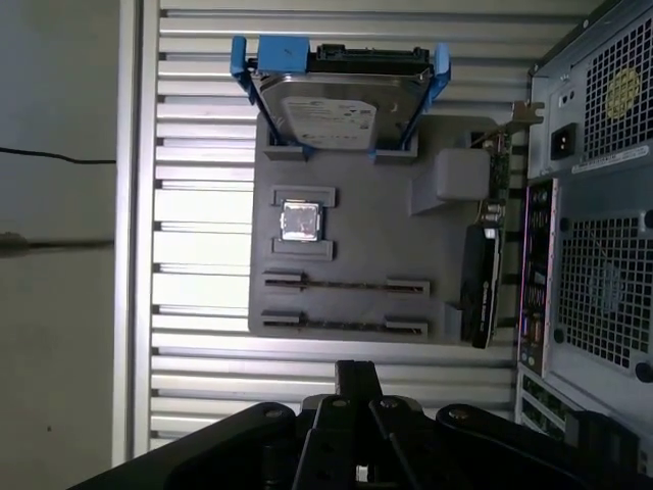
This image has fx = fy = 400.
dist the surface at (310, 95) to the surface at (3, 395): 1.55 meters
distance camera to the surface at (604, 40): 0.28 meters
estimated depth of the surface at (310, 95): 0.24 meters
the surface at (304, 267) depth (from camera): 0.36 meters
distance from camera to the surface at (91, 339): 1.24 meters
the surface at (99, 147) z distance from camera: 1.23 meters
the surface at (18, 346) camera depth: 1.26 meters
true distance the surface at (604, 40) to the surface at (99, 147): 1.31 meters
